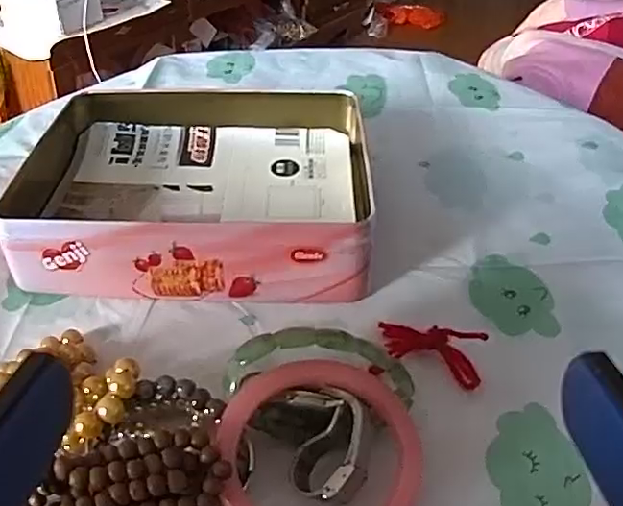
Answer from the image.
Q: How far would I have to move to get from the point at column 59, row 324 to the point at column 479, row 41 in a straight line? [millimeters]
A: Roughly 2356 mm in a straight line.
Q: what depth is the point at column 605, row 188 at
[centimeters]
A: 36.3 cm from the camera.
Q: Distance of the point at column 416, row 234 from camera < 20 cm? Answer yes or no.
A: no
